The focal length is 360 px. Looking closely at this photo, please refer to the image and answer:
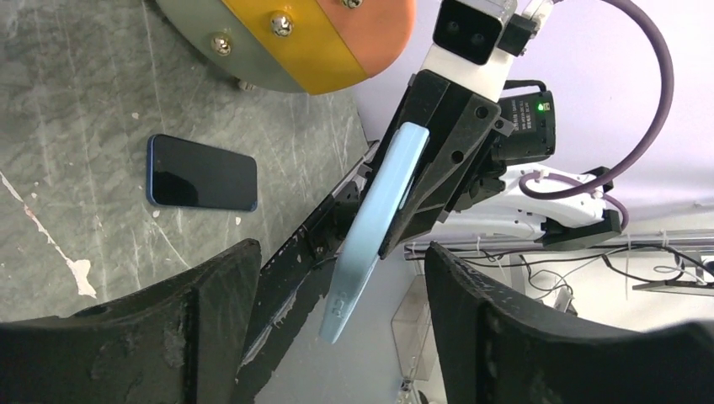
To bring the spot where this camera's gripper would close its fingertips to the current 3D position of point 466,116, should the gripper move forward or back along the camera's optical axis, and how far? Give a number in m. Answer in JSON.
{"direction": "forward", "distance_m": 0.083}

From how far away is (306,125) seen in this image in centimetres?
60.1

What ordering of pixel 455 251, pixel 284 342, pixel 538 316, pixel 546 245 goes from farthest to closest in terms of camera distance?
pixel 455 251 > pixel 546 245 > pixel 284 342 > pixel 538 316

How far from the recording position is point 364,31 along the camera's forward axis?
346 mm

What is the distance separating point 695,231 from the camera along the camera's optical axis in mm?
705

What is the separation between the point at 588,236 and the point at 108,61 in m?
0.581

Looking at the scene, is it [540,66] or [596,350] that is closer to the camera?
[596,350]

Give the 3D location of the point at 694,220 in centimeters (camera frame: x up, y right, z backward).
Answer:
(-3.5, 70.3, -74.7)

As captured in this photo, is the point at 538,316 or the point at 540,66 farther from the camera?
the point at 540,66

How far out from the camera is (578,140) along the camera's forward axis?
715 mm

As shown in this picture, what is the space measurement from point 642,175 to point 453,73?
72.0cm

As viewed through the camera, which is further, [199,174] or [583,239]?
[583,239]

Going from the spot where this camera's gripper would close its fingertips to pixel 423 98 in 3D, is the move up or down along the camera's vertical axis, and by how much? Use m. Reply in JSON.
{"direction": "up", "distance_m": 0.087}

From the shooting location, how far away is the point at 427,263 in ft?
0.470

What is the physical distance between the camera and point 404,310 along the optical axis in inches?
34.91

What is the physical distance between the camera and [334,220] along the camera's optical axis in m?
0.624

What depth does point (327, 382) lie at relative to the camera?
0.576 meters

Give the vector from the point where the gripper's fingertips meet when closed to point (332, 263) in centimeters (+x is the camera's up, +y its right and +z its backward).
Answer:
(-8.0, -3.4, -45.8)

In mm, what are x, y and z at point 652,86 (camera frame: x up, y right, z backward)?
(207, 521, -630)

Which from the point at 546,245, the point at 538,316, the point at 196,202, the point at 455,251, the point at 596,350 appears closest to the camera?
the point at 596,350

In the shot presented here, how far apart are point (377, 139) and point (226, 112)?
47.1 cm

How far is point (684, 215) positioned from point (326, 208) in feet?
2.473

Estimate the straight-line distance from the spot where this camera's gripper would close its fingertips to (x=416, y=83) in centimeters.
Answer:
13.9

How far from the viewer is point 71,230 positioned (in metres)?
0.287

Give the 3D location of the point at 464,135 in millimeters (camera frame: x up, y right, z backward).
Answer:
(44, 69, -232)

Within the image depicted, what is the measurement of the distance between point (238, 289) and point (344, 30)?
0.299m

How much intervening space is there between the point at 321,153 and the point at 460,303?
55.8 cm
